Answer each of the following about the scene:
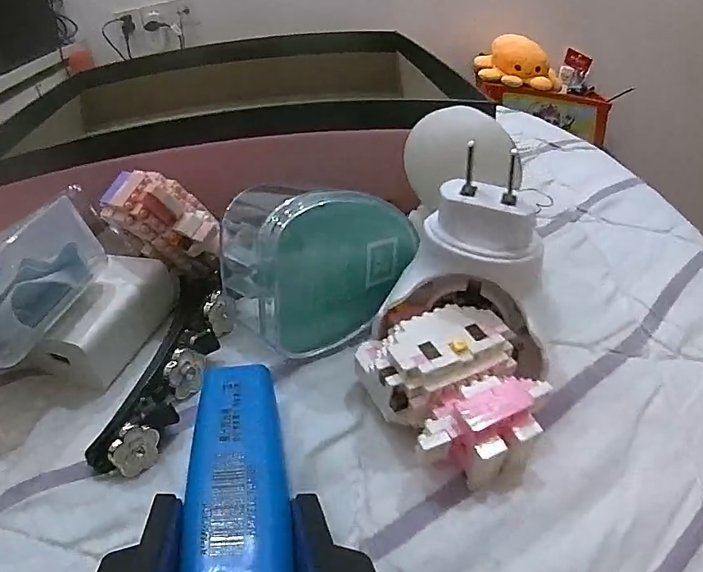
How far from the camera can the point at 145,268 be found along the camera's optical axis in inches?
6.88

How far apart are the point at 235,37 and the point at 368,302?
1.339 metres

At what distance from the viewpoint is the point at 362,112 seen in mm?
205

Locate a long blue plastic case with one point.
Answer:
[234, 504]

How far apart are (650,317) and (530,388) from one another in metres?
0.093

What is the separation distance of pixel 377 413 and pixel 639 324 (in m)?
0.118

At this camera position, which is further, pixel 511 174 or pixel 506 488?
pixel 511 174

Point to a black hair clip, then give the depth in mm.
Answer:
(160, 389), 145 mm

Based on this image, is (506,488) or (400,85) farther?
(400,85)

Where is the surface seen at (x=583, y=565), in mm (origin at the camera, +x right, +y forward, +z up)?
(62, 103, -64)

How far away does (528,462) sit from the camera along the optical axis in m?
0.129

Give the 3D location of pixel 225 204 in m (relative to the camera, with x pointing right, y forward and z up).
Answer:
(-0.055, 0.221, 0.037)

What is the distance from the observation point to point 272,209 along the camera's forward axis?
15.4 cm

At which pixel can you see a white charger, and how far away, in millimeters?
(111, 324), 156 millimeters

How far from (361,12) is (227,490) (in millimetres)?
1372

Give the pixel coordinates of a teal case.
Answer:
(316, 266)

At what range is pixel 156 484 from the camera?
0.122 m

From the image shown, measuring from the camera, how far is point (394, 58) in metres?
0.399

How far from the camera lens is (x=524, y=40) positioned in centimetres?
107.1

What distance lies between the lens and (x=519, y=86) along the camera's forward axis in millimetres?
1096

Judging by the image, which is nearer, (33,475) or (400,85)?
(33,475)

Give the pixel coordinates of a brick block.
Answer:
[152,209]

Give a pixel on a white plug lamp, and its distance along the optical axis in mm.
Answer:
[471, 209], 141 mm
